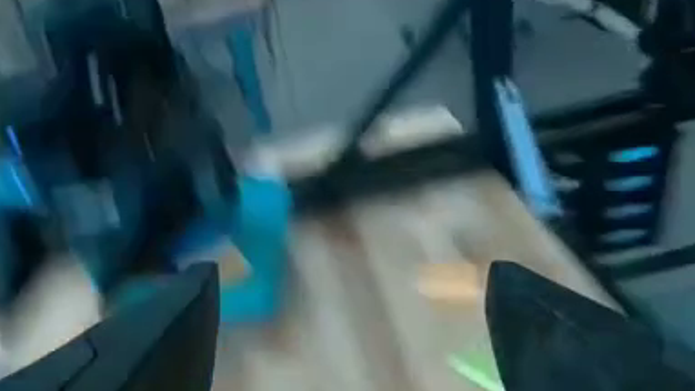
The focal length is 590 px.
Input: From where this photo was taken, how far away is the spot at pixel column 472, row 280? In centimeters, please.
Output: 57.0
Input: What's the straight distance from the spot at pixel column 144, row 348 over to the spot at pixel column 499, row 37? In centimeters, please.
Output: 62.9
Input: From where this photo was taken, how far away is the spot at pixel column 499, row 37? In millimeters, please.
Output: 640
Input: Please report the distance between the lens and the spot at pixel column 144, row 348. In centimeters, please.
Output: 7.0
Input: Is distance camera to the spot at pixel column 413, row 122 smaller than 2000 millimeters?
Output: Yes
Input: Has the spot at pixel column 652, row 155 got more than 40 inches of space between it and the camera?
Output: No
